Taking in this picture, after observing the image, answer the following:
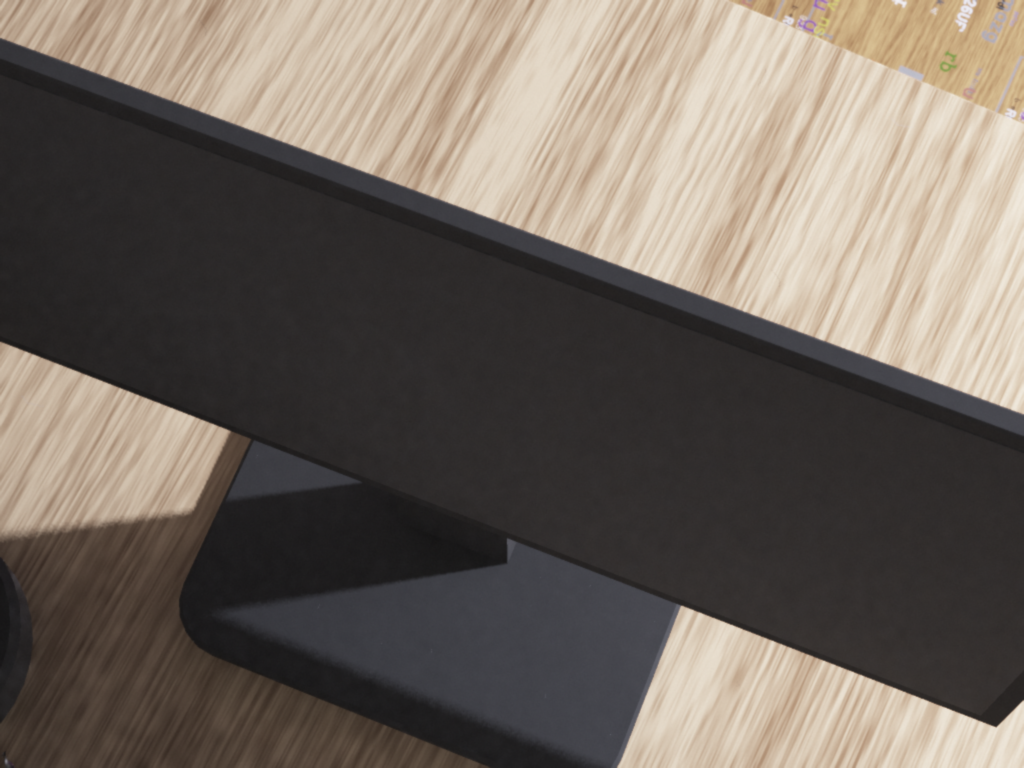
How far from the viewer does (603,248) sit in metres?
1.117

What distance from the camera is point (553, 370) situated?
0.758 metres

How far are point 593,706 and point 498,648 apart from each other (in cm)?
5.1

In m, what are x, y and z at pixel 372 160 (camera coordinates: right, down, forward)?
(-0.071, -0.113, 1.134)

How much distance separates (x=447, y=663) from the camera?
3.391 feet

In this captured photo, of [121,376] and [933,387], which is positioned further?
[121,376]

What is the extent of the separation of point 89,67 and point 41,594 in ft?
0.917

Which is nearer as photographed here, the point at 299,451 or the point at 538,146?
the point at 299,451

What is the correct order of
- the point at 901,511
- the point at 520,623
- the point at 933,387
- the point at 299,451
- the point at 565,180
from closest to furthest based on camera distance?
the point at 933,387 < the point at 901,511 < the point at 299,451 < the point at 520,623 < the point at 565,180

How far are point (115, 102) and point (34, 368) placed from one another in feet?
1.382

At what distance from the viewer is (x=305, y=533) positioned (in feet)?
3.463

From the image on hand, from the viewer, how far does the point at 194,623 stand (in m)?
1.040

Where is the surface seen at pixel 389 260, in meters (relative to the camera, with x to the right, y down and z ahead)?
(-0.040, -0.040, 0.725)

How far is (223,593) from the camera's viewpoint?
104.5 cm

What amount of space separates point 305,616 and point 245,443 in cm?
9.5

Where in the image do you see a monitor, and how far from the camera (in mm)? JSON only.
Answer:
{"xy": [494, 439], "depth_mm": 852}

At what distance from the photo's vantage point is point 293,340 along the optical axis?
0.838 m

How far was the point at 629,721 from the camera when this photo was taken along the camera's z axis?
40.32 inches
